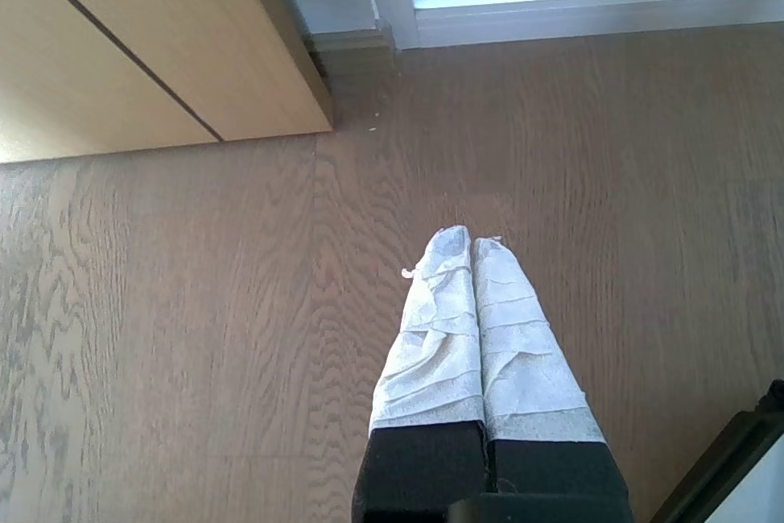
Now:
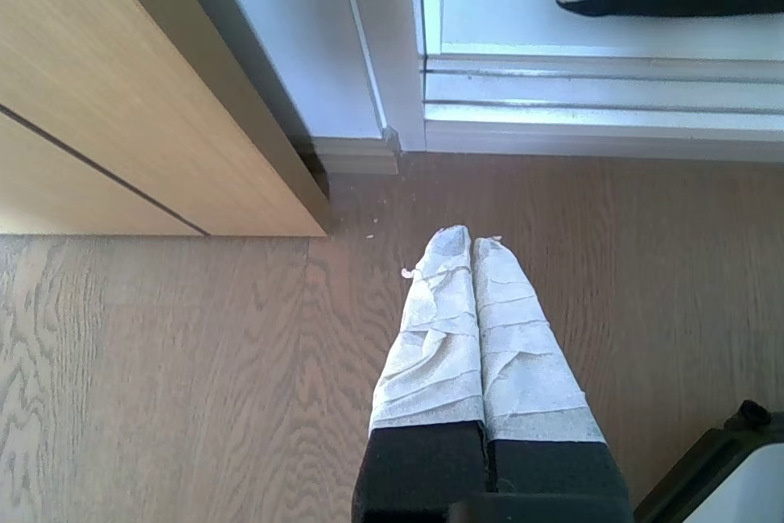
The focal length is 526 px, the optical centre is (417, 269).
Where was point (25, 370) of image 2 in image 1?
[64, 279]
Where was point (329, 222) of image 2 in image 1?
[334, 118]
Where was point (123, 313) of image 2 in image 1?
[149, 220]
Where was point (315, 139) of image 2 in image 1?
[315, 37]
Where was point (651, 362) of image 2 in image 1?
[651, 218]
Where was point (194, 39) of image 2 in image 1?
out of view
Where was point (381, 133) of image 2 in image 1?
[375, 24]
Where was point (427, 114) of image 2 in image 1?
[416, 3]
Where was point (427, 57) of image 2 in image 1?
out of view
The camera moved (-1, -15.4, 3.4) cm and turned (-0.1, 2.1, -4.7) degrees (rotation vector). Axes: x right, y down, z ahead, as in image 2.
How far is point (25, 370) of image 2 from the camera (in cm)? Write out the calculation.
Same point in image 1: (64, 279)
Lens distortion: small
Without the rotation = (64, 279) rotated by (0.1, -2.1, 4.7) degrees = (36, 248)
Shift in y = 248 − 370 = -122 px
Pixels from centre = 248 − 269 = -21 px
Depth = (focal length × move down − pixels from centre × move ahead) ÷ shift = (526 × (-15.4) − (-21) × 3.4) ÷ (-122) = (-8100.4 − (-71.4)) ÷ (-122) = -8029 ÷ (-122) = 65.8 cm
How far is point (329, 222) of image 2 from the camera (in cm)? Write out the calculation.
Same point in image 1: (334, 118)
Lens distortion: small
Without the rotation = (334, 118) rotated by (0.1, -2.1, 4.7) degrees = (327, 109)
Shift in y = 109 − 222 = -113 px
Pixels from centre = 109 − 269 = -160 px
Depth = (focal length × move down − pixels from centre × move ahead) ÷ shift = (526 × (-15.4) − (-160) × 3.4) ÷ (-113) = (-8100.4 − (-544)) ÷ (-113) = -7556.4 ÷ (-113) = 66.9 cm
